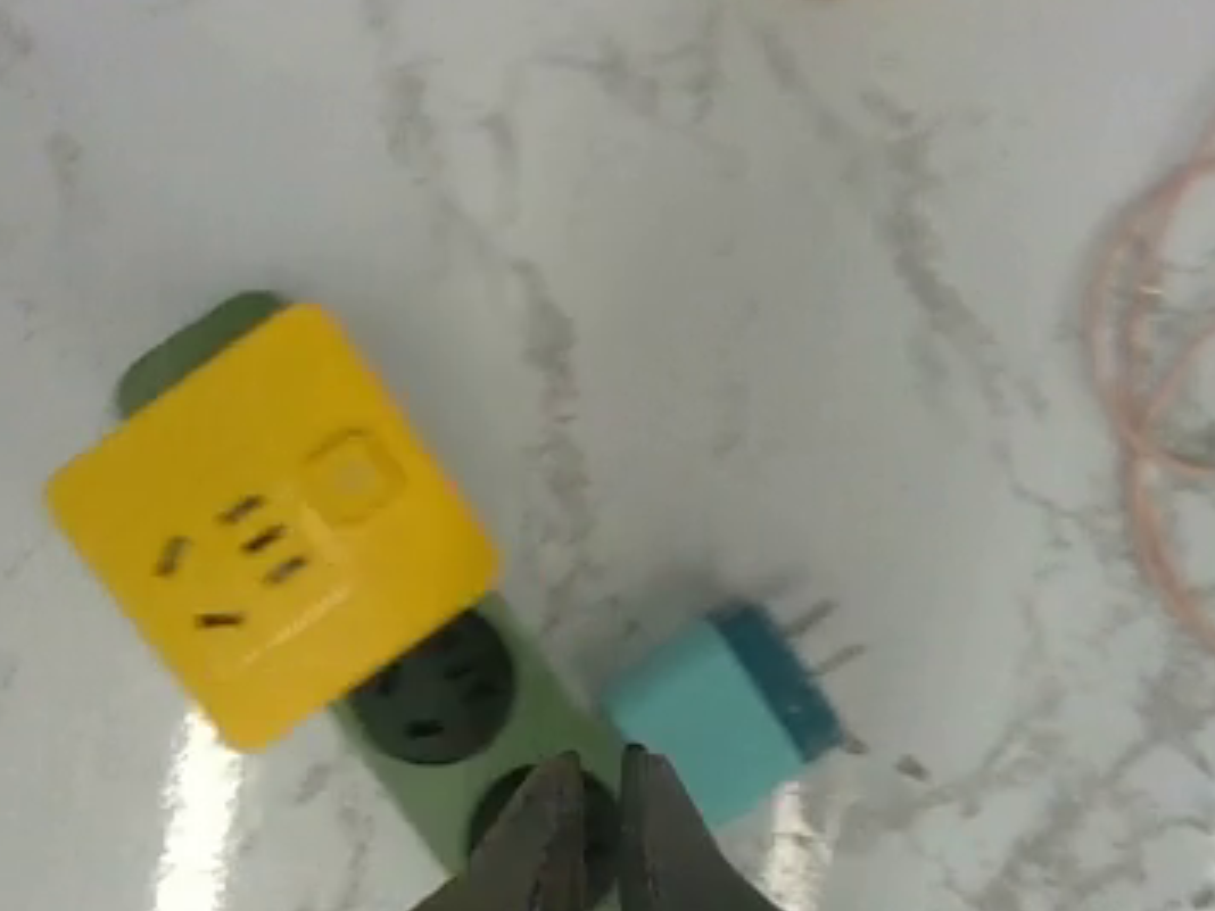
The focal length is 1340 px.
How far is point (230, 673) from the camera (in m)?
0.231
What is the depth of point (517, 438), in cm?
32.3
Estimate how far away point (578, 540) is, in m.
0.328
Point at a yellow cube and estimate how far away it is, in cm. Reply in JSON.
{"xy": [264, 516], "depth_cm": 22.8}
